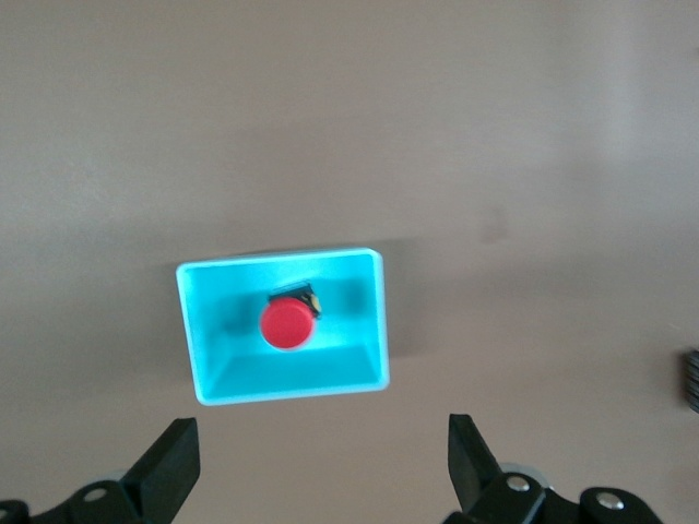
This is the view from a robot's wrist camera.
Measure how far the cyan box at column 197, row 328 and the red button at column 287, row 324 are from each other. -> 7.6 centimetres
how far between the point at column 257, row 204 and the point at column 18, row 198 -> 20.1 centimetres
Which is closer: the point at column 222, row 306, the cyan box at column 197, row 328? -> The cyan box at column 197, row 328
How far off is the point at column 18, row 198 from whoever took this picture? -> 35.5 centimetres
Which lies at a shorter distance from the camera: the point at column 463, row 317 or the red button at column 287, row 324? -> The red button at column 287, row 324
Estimate the true distance between the point at column 46, row 362 and the point at column 463, row 317. -> 38.7 centimetres
Give me the range from the camera to the point at column 46, row 362. -> 38.5 centimetres
How far is the point at column 521, row 260 from me, looking through this camera? -> 38.8 centimetres
